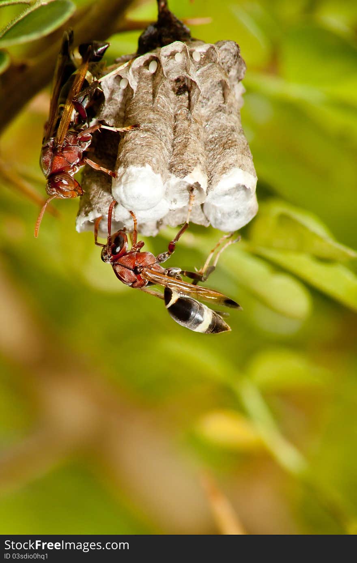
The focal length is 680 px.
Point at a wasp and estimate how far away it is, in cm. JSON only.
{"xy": [72, 122], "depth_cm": 7.3}
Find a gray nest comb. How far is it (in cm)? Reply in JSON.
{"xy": [173, 141], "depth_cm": 7.0}
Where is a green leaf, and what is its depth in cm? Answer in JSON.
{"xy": [268, 284], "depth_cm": 8.7}
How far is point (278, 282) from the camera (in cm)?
8.7
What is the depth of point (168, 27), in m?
0.075
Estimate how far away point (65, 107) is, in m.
0.071
